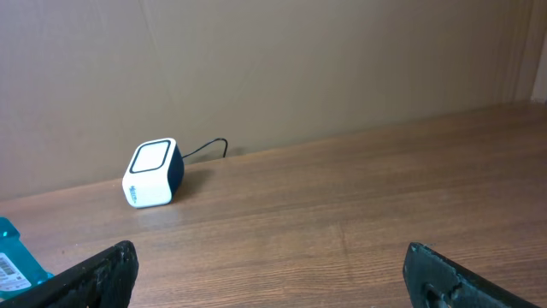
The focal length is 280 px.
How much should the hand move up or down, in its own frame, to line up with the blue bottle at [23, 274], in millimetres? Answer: Down 190 mm.
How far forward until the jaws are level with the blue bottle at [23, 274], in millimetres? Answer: About 159 mm.
